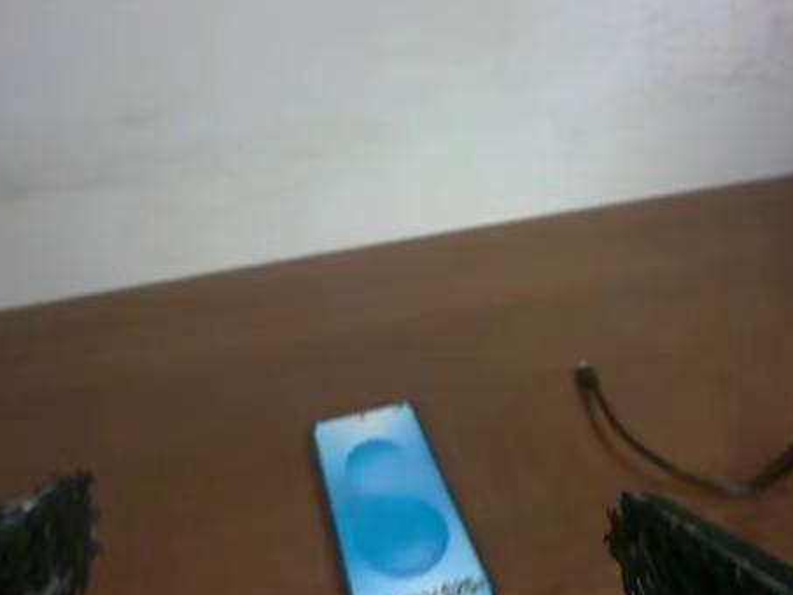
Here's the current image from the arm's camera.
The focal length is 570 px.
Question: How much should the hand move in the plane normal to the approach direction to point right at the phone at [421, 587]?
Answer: Just 31 millimeters to the right and 199 millimeters down.

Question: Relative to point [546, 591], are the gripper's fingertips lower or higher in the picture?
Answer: The gripper's fingertips are higher in the picture.

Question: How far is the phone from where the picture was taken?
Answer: About 311 millimeters from the camera.

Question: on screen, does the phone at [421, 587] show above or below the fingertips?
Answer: In the picture, the phone at [421, 587] is below the fingertips.

